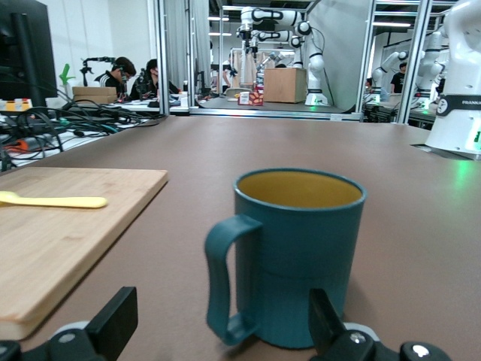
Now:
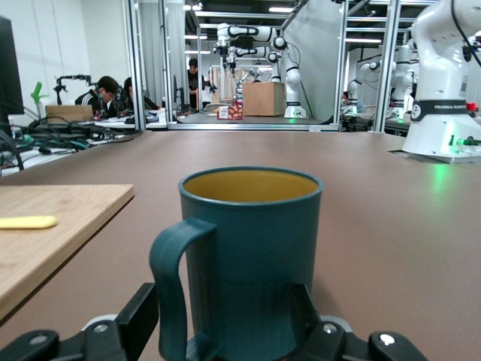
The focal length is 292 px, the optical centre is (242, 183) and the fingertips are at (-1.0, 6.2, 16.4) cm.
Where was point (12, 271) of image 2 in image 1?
[80, 244]
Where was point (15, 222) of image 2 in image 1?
[73, 201]
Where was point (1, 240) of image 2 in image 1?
[64, 216]
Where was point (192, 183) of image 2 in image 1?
[244, 182]
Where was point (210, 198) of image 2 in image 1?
[259, 199]
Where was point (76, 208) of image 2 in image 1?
[120, 191]
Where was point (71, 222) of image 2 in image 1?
[119, 204]
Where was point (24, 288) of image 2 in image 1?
[91, 258]
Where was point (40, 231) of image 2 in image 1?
[94, 210]
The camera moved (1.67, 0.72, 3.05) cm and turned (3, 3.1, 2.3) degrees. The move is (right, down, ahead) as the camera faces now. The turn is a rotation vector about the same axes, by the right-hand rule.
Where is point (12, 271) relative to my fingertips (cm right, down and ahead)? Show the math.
Same point in image 1: (80, 244)
Lens distortion: small
With the camera's turn undone = (80, 244) rotated by (-3, -3.1, -2.3) degrees = (59, 270)
Disparity in x = 59 − 12 = 47 px
Pixels from centre = 59 − 242 = -183 px
Depth = (focal length × move right − pixels from centre × move ahead) ÷ disparity = (292 × 1.67 − (-183) × 3.05) ÷ 47 = (487.64 − (-558.15)) ÷ 47 = 1045.79 ÷ 47 = 22.3 cm
Right of the camera ≈ -17.8 cm
Down from the camera ≈ 6.8 cm
Offset = (right, down, depth) − fingertips = (-17.8, 6.8, 22.3) − (-1.0, 6.2, 16.4) = (-16.8, 0.6, 5.9) cm
Between the fingers? no
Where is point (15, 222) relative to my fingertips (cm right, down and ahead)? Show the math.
Same point in image 1: (73, 201)
Lens distortion: small
With the camera's turn undone = (73, 201) rotated by (-3, -3.1, -2.3) degrees = (51, 225)
Disparity in x = 51 − 15 = 36 px
Pixels from centre = 51 − 242 = -191 px
Depth = (focal length × move right − pixels from centre × move ahead) ÷ disparity = (292 × 1.67 − (-191) × 3.05) ÷ 36 = (487.64 − (-582.55)) ÷ 36 = 1070.19 ÷ 36 = 29.7 cm
Right of the camera ≈ -23.4 cm
Down from the camera ≈ 4.0 cm
Offset = (right, down, depth) − fingertips = (-23.4, 4.0, 29.7) − (-1.0, 6.2, 16.4) = (-22.4, -2.2, 13.3) cm
Between the fingers? no
